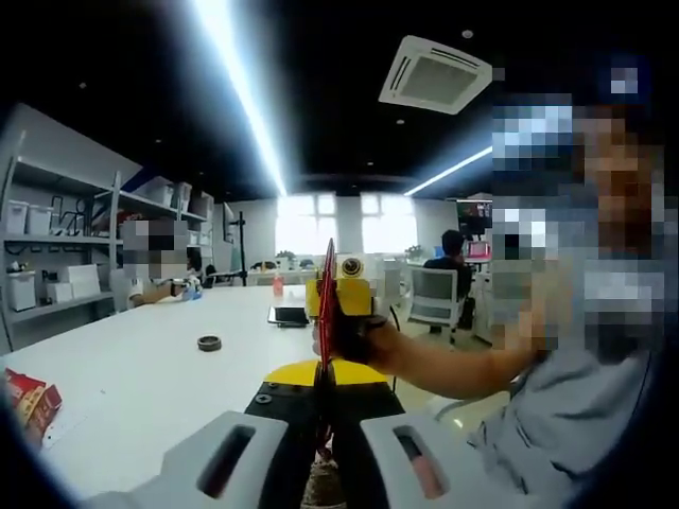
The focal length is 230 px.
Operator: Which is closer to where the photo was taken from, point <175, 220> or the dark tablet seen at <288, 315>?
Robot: Going with the dark tablet seen at <288, 315>.
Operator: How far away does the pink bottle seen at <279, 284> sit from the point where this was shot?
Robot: The depth is 145 cm.
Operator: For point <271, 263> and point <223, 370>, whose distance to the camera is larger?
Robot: point <271, 263>
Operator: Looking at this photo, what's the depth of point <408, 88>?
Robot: Close to 155 cm.
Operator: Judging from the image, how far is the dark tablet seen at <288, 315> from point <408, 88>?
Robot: Close to 212 cm.
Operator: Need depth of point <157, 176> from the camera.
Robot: Roughly 290 cm from the viewpoint.
